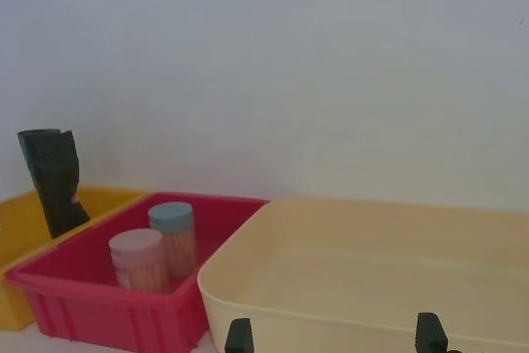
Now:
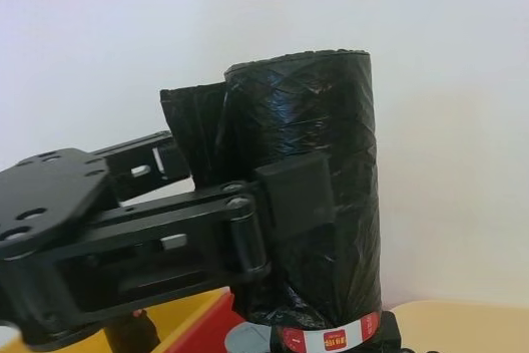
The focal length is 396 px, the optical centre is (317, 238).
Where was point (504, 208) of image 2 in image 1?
[358, 121]
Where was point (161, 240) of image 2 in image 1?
moved
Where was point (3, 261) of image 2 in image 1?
moved
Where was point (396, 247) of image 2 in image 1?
[286, 153]
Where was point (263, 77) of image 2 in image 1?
moved
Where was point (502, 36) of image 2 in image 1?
out of view
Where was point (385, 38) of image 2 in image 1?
out of view
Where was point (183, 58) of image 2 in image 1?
out of view
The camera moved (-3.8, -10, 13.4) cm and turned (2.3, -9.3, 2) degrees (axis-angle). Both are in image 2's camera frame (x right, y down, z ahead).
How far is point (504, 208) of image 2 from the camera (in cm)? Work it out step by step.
In image 1: (358, 121)
Lens distortion: small
Without the rotation = (358, 121) rotated by (-2.3, 9.3, -2) degrees = (420, 132)
Shift in x = 420 - 504 = -84 px
Pixels from centre = 420 - 317 = 103 px
Depth = (focal length * move right - pixels from centre * move ahead) / shift = (396 * (-3.8) - 103 * 13.4) / (-84) = (-1504.8 - 1380.2) / (-84) = -2885 / (-84) = 34.3 cm
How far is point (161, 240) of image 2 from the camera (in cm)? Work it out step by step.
In image 1: it moved, so can't triangulate
Depth by eye ~ 9.6 cm
